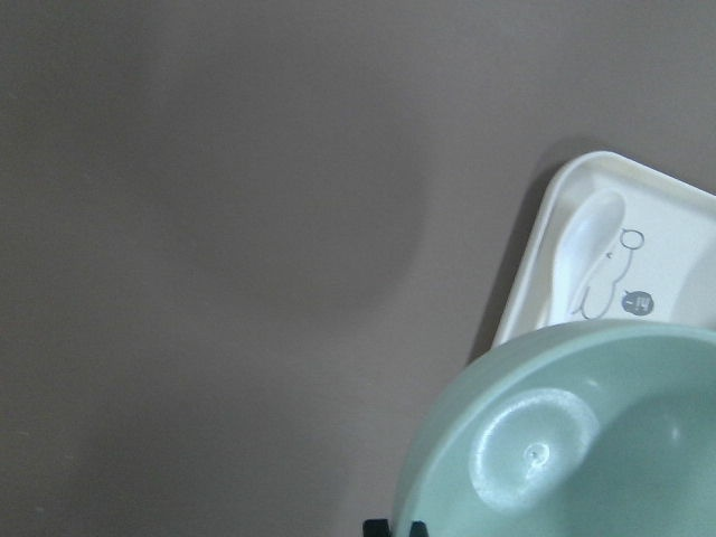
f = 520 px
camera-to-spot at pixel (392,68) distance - 25.9 cm
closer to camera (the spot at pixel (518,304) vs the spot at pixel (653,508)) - The spot at pixel (653,508)
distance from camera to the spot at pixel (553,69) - 29.1 cm
